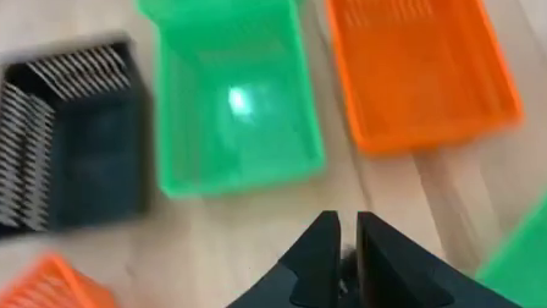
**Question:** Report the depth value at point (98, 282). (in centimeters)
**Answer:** 31.5 centimetres.

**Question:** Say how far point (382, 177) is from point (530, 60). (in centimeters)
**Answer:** 17.3 centimetres.

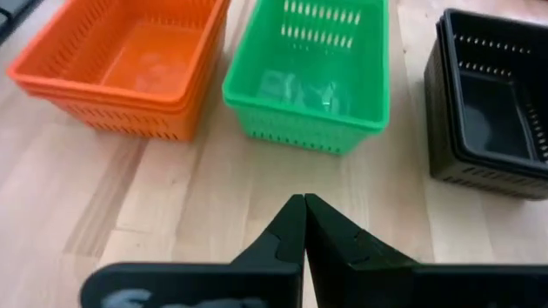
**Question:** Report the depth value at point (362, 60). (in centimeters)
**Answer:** 25.0 centimetres.

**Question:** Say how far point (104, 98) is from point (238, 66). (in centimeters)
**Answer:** 8.9 centimetres.

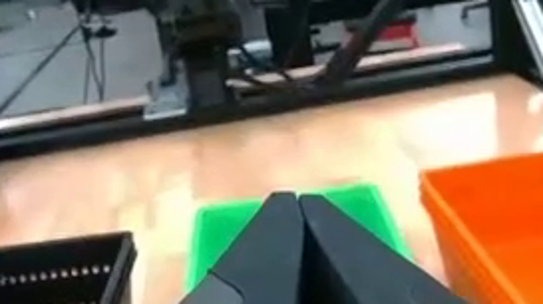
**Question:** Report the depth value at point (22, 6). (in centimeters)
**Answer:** 434.0 centimetres.

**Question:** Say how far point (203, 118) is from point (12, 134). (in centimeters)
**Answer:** 24.6 centimetres.

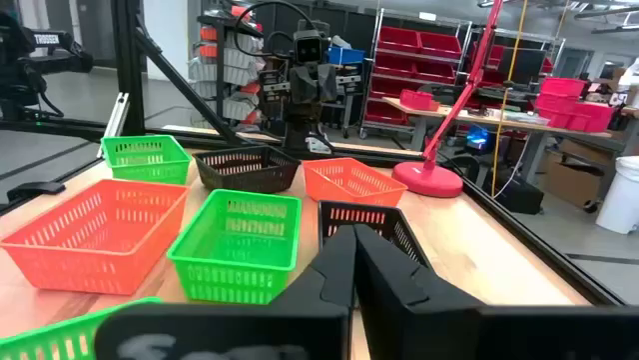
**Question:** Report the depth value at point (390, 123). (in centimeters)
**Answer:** 350.7 centimetres.

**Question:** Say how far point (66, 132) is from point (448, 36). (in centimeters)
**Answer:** 343.6 centimetres.

